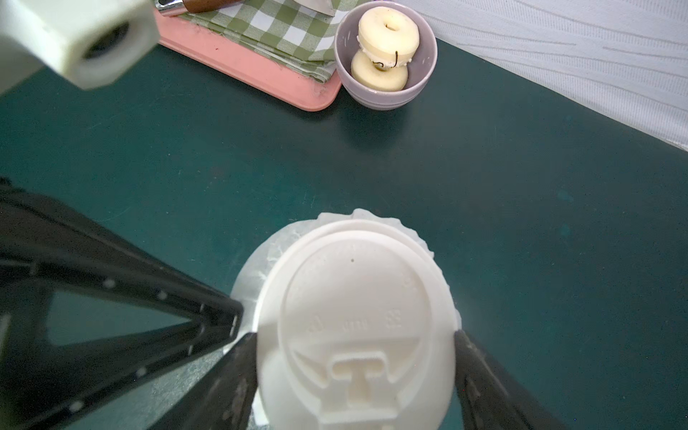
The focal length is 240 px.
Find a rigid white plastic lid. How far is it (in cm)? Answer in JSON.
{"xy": [357, 324], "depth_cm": 10.2}
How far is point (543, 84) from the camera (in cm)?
36.0
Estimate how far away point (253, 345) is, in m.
0.092
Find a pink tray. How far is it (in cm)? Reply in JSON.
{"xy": [190, 39], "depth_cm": 33.5}
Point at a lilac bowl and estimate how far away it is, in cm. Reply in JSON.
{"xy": [381, 100], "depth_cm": 28.1}
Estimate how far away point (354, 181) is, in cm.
31.0
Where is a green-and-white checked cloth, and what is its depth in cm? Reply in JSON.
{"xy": [283, 30], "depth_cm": 34.4}
